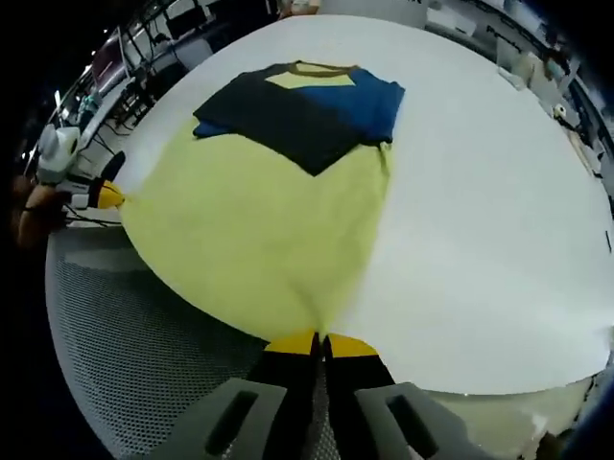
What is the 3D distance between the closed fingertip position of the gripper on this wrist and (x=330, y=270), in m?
0.053

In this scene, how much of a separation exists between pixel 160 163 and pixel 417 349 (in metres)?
0.438

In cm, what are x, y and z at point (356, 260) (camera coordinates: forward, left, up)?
(17.7, -3.4, -1.8)

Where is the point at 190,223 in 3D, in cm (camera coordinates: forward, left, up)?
(19.9, 14.6, 1.9)

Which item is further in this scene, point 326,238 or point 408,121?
point 408,121

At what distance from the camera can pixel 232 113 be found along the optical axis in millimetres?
252

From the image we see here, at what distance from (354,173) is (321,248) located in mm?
88

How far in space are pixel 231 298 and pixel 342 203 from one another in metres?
0.137

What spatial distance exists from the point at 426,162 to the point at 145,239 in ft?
1.202

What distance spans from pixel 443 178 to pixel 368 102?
0.149 metres

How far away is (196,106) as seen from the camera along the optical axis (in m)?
0.288

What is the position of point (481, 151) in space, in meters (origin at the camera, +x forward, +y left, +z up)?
(0.204, -0.239, 0.130)

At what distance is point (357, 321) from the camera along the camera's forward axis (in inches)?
6.43

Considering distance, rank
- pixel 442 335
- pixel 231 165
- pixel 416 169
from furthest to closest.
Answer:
pixel 231 165 → pixel 416 169 → pixel 442 335

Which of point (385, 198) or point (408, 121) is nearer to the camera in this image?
point (385, 198)

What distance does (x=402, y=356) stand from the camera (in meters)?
0.149

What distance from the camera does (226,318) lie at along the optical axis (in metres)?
0.157

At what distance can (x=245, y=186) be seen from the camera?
211 millimetres

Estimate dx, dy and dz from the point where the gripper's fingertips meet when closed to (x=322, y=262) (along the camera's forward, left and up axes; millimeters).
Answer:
(46, 7, 36)

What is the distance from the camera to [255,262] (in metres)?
0.178

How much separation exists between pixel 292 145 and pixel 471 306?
266 millimetres

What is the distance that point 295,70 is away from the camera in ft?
0.914

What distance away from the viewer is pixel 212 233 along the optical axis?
193 mm

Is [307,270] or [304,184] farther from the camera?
[304,184]

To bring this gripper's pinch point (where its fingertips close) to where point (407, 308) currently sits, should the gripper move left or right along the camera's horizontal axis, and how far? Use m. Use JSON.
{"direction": "right", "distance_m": 0.069}

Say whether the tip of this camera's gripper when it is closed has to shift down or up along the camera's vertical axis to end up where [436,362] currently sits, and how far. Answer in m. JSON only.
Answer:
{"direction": "down", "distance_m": 0.061}

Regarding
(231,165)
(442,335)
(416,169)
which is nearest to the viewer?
(442,335)
